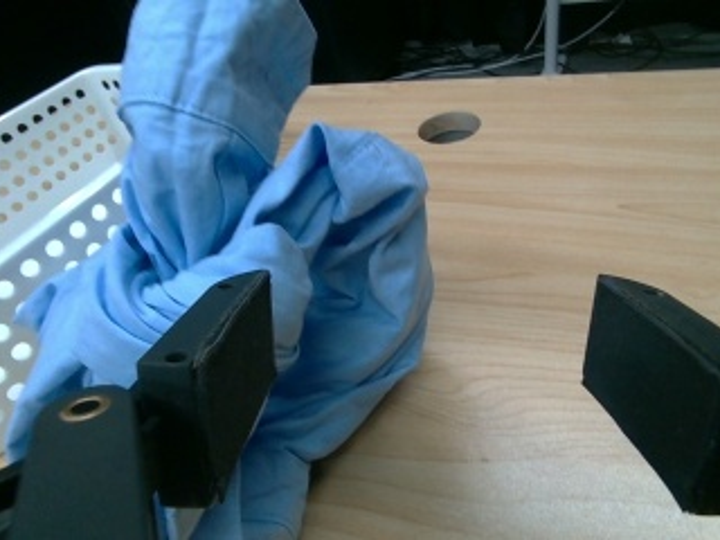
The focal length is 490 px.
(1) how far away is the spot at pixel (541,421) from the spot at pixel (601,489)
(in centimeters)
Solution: about 3.3 cm
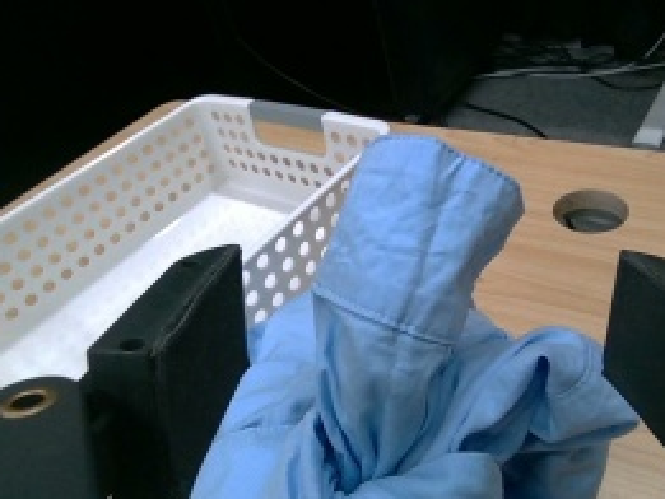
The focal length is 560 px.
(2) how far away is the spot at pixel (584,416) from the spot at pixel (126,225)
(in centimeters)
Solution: about 39.5 cm
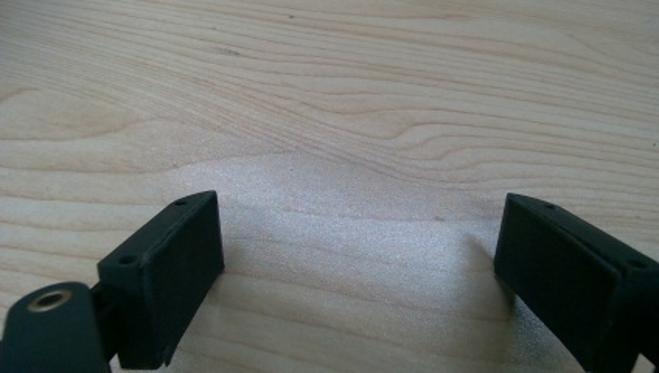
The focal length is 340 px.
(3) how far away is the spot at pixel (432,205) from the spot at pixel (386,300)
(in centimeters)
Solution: about 3.4 cm
